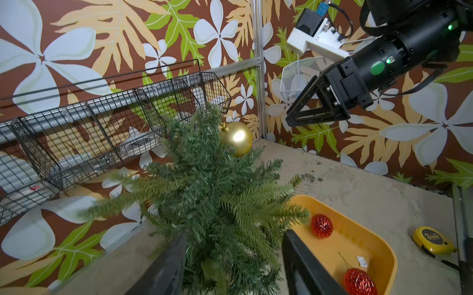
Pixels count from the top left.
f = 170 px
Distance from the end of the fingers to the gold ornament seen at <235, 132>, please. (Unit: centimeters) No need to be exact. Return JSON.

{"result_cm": 18}

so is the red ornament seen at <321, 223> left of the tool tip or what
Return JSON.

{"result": false}

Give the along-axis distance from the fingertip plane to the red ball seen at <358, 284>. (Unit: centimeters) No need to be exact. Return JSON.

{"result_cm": 11}

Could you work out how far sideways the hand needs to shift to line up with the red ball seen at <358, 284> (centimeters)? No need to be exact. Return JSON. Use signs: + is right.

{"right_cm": 24}

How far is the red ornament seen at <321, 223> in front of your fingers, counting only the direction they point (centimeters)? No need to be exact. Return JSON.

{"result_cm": 24}

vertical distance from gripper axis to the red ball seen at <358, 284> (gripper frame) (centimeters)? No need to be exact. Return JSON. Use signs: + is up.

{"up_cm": -29}

